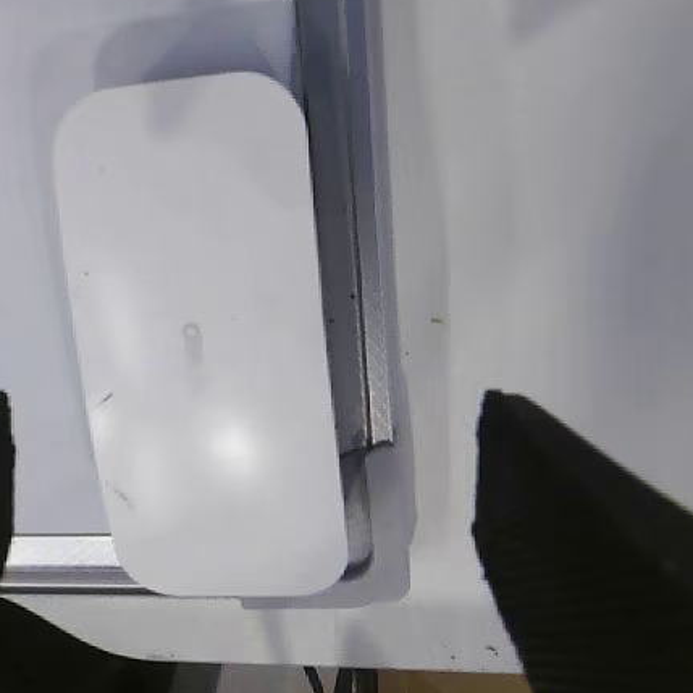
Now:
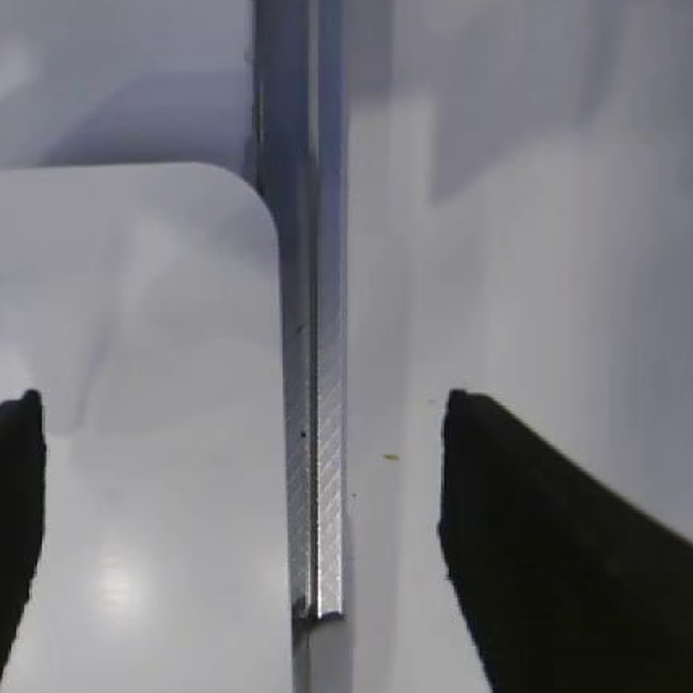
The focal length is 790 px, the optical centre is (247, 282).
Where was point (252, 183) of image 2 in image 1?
[296, 93]
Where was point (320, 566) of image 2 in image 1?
[372, 401]
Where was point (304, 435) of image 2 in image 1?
[353, 297]
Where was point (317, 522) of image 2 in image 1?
[367, 367]
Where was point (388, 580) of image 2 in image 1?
[440, 425]
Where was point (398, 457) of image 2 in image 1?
[443, 321]
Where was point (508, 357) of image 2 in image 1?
[533, 228]
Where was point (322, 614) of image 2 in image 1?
[376, 441]
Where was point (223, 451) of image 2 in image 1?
[271, 294]
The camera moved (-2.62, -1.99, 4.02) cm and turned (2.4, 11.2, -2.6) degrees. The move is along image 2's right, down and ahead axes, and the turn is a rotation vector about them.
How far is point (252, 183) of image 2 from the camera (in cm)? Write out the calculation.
In image 1: (296, 93)
Lens distortion: small
Corrected for the turn = (296, 93) rotated by (-2.4, -11.2, 2.6) degrees = (149, 126)
Parallax in x = 149 - 252 = -103 px
Pixels from centre = 149 - 247 = -98 px
Depth = (focal length * move right - pixels from centre * move ahead) / parallax = (790 * (-2.62) - (-98) * 4.02) / (-103) = (-2069.8 - (-393.96)) / (-103) = -1675.84 / (-103) = 16.3 cm
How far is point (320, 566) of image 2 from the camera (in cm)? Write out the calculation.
In image 1: (372, 401)
Lens distortion: small
Corrected for the turn = (372, 401) rotated by (-2.4, -11.2, 2.6) degrees = (211, 436)
Parallax in y = 436 - 566 = -130 px
Pixels from centre = 436 - 282 = 154 px
Depth = (focal length * move down - pixels from centre * move ahead) / parallax = (790 * (-1.99) - 154 * 4.02) / (-130) = (-1572.1 - 619.08) / (-130) = -2191.18 / (-130) = 16.9 cm
